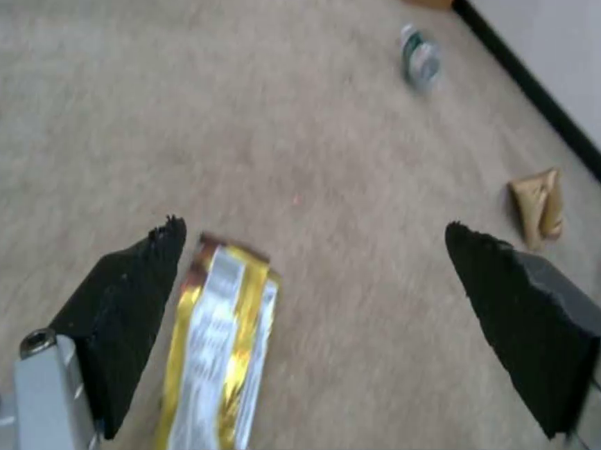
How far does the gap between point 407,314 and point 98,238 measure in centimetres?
31.1

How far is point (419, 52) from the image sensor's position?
2.149 feet

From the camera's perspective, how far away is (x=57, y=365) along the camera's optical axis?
2.49 inches

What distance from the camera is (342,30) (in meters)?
0.656

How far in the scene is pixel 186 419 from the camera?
0.203m

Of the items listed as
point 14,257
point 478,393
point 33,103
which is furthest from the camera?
point 478,393

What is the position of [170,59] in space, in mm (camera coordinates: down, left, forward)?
(-140, 147, 378)

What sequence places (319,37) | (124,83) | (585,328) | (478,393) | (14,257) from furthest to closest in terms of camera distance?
1. (319,37)
2. (478,393)
3. (124,83)
4. (14,257)
5. (585,328)

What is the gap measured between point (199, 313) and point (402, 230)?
11.63 inches

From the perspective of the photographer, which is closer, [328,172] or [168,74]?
[168,74]

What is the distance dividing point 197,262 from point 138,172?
0.285ft

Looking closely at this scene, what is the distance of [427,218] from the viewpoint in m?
0.495

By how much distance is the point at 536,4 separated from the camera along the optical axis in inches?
42.56

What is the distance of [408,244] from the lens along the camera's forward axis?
44.1 centimetres

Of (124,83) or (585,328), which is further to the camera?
(124,83)

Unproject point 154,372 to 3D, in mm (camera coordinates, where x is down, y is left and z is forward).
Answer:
(76, 101, 226)

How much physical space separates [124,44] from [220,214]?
0.595 feet

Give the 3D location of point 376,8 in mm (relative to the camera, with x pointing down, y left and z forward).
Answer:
(-390, -180, 819)

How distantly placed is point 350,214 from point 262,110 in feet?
0.476

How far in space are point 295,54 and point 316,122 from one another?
113mm

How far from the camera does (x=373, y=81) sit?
0.619 meters

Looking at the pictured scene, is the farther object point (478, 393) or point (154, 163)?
point (478, 393)

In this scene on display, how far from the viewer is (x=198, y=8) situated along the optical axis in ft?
1.479
